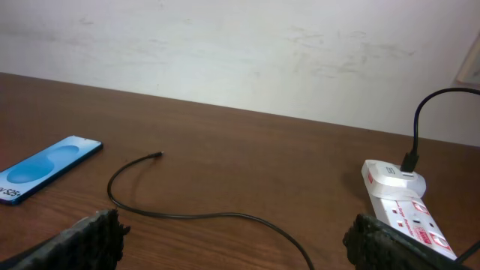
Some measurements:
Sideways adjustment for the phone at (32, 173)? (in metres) left: 0.301
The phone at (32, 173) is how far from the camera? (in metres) 0.352
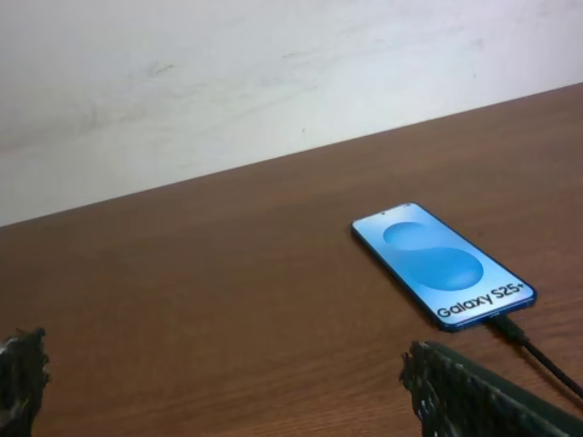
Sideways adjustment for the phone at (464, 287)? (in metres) right: 0.180
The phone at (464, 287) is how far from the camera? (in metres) 0.306
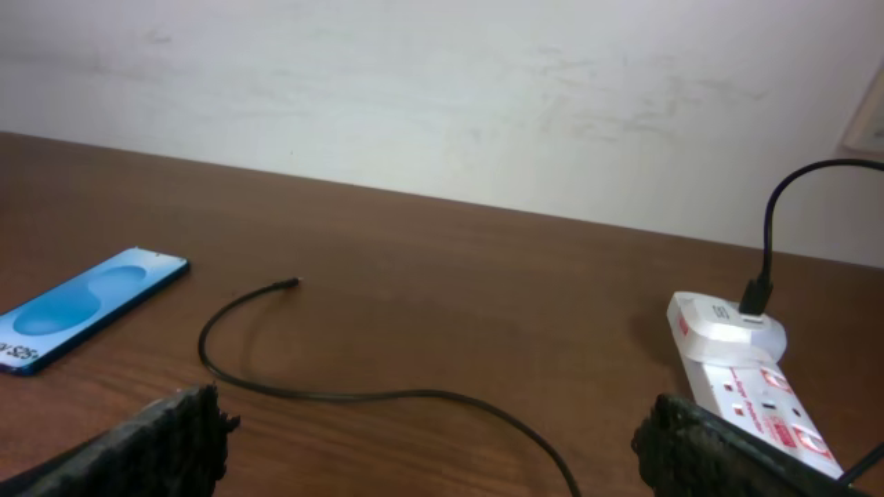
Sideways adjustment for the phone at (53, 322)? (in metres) left: 0.301
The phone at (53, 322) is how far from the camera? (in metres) 0.345
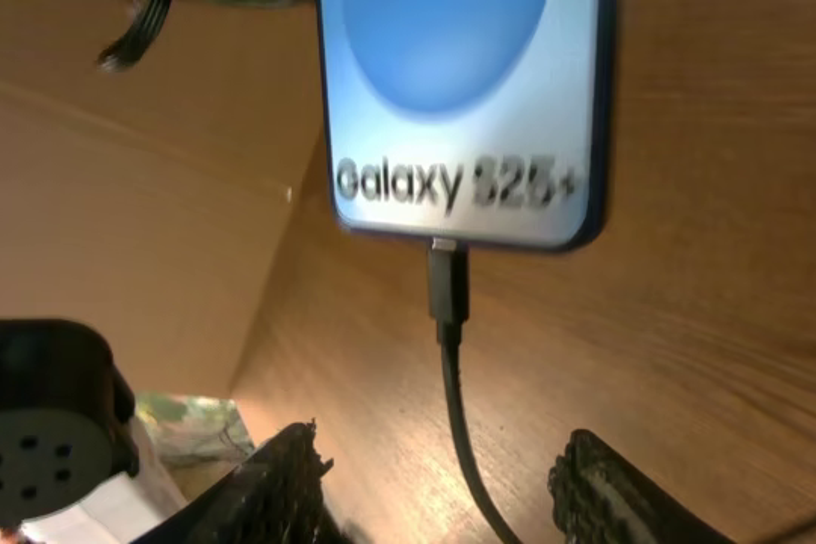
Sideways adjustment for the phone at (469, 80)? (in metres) right: 0.005
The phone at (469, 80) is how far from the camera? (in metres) 0.098
